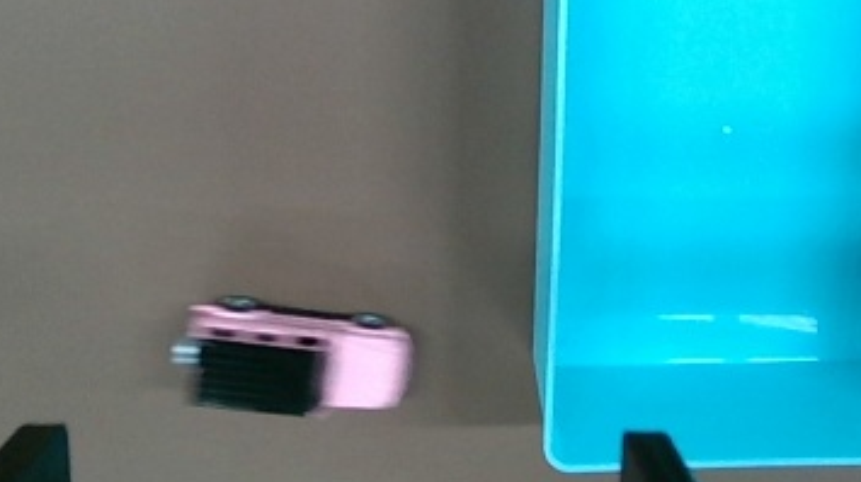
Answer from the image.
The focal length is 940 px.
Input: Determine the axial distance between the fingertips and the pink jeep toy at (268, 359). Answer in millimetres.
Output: 381
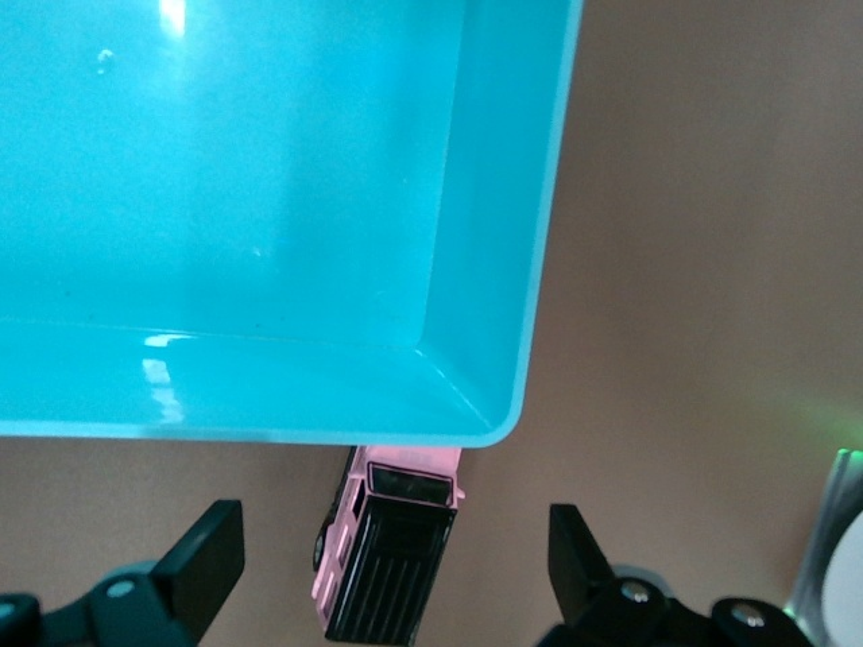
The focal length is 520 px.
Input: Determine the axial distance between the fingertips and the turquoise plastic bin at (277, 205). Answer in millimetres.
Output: 86
